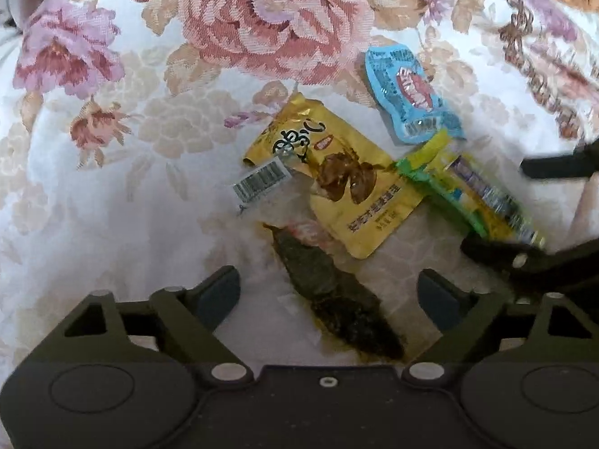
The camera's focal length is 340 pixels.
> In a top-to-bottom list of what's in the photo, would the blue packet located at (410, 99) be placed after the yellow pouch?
no
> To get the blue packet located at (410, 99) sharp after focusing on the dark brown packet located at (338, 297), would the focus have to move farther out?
yes
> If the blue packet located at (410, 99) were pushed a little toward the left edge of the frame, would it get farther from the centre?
no
